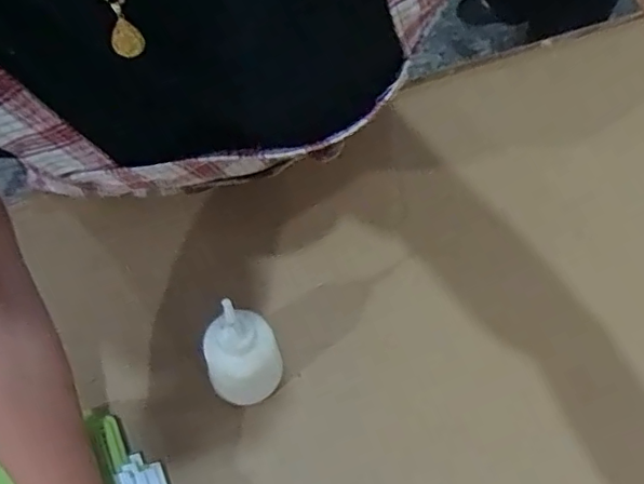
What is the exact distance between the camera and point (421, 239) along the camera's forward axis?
61.4 cm

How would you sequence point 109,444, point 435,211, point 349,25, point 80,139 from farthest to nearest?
point 435,211 → point 109,444 → point 349,25 → point 80,139

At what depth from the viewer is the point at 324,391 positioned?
1.831 ft

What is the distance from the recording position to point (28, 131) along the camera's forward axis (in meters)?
0.28

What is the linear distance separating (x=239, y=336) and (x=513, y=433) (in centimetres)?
26.7

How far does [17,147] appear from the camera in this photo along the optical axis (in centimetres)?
29.3

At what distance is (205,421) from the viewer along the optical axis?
537mm

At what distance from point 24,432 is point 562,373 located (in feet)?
1.45

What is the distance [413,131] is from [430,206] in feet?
0.31

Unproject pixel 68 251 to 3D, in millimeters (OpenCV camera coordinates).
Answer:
(-241, 9, 587)

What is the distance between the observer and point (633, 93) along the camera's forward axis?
2.178 ft

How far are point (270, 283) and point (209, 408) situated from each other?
0.13 meters

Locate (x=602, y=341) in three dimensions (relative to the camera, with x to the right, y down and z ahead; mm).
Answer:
(258, 92, 570)

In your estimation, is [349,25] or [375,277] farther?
[375,277]

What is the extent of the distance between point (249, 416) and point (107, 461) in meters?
0.12

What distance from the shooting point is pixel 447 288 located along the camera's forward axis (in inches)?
23.44

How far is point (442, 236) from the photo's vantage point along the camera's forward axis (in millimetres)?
615

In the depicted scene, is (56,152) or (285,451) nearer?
(56,152)

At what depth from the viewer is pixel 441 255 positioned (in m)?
0.61

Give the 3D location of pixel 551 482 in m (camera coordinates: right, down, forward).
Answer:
(0.195, 0.204, 0.526)

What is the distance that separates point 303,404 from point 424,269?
0.17 metres

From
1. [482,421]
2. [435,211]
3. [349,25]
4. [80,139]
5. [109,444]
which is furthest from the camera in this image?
[435,211]
